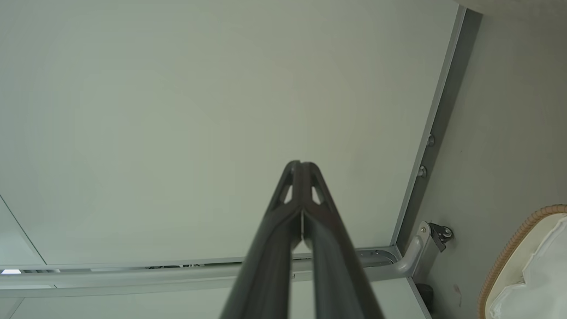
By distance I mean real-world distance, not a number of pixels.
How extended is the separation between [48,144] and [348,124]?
747mm

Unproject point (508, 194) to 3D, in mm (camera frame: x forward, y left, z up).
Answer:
(540, -475, -76)

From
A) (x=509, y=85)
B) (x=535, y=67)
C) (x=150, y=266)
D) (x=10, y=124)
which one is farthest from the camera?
(x=150, y=266)

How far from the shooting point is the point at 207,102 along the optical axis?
63.6cm

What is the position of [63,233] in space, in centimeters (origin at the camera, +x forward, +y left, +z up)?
(81.1, 66.0, -22.1)

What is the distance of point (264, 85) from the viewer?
625 mm

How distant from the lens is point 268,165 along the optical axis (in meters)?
0.742

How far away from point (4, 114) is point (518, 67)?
1118 millimetres

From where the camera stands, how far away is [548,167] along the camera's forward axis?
448 mm

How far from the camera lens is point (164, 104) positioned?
62.7 centimetres

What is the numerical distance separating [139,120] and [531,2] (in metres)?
0.703

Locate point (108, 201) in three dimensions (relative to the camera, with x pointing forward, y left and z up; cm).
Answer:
(76.1, 49.0, -11.8)

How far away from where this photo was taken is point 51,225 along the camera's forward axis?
0.789 meters

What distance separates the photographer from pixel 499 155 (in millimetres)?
559

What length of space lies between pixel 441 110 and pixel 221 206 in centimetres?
69.5

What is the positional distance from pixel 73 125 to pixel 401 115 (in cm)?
80.8

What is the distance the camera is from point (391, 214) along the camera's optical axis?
0.871m

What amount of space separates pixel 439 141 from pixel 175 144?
73.3 cm

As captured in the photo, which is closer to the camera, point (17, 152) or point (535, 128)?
point (535, 128)

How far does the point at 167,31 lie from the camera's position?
548mm

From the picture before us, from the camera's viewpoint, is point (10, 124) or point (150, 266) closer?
point (10, 124)

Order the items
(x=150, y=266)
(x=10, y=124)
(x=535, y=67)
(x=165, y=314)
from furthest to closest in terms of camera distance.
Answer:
(x=150, y=266) → (x=165, y=314) → (x=10, y=124) → (x=535, y=67)

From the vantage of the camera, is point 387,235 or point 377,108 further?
point 387,235
